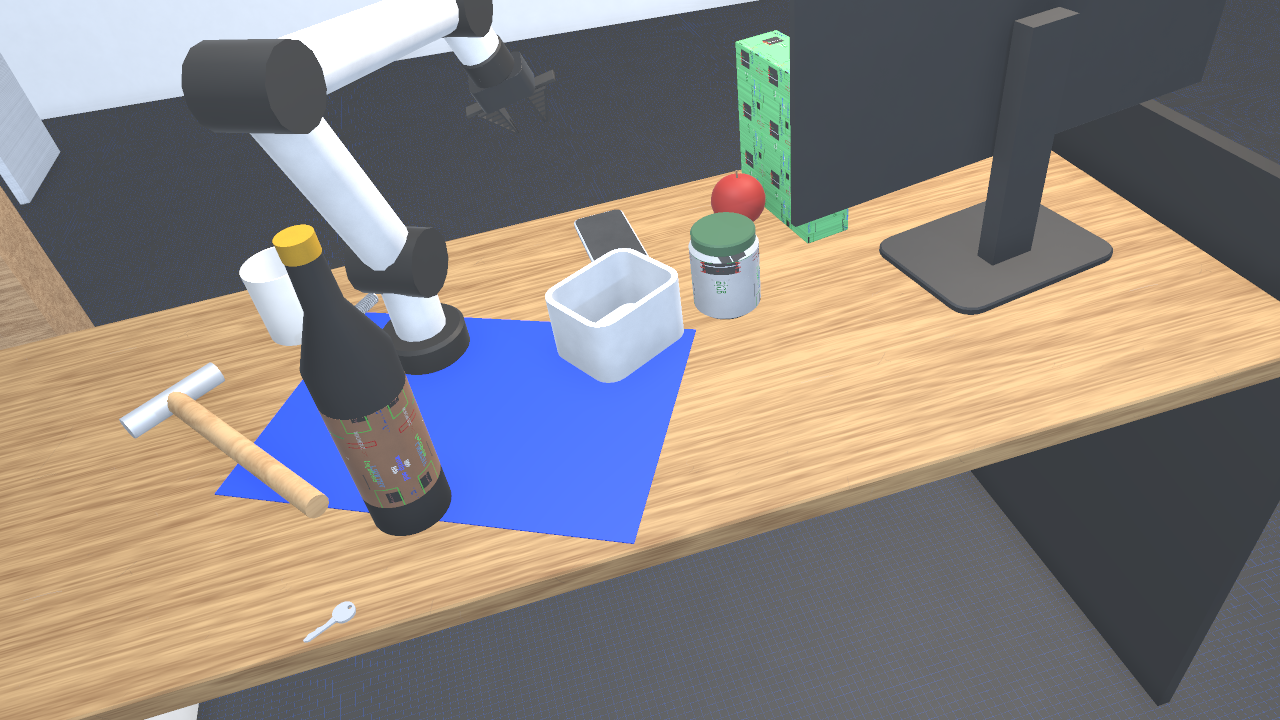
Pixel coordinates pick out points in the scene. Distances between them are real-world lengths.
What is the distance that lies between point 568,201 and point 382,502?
198.2 centimetres

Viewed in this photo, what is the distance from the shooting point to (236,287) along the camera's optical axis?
2.494 m

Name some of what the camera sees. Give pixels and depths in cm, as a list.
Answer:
- key (337, 616): 72.9 cm
- hammer (224, 437): 88.8 cm

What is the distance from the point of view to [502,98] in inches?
44.59

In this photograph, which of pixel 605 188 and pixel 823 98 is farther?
pixel 605 188

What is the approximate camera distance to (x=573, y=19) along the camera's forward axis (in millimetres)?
3775

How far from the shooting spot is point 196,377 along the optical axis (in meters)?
0.973

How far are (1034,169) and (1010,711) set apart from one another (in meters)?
0.836

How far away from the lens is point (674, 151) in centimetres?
281.5

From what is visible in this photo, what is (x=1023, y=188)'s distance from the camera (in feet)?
3.049

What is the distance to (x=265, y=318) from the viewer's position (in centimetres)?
102.4

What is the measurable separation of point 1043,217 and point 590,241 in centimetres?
56.1

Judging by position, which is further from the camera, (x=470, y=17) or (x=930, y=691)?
(x=930, y=691)

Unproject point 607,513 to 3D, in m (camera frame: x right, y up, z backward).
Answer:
(-0.030, -0.140, -0.783)

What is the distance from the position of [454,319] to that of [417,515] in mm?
276

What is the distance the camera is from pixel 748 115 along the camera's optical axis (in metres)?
1.106

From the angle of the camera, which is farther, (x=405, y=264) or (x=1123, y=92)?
(x=1123, y=92)

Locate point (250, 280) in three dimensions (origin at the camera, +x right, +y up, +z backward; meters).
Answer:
(-0.448, 0.091, -0.989)
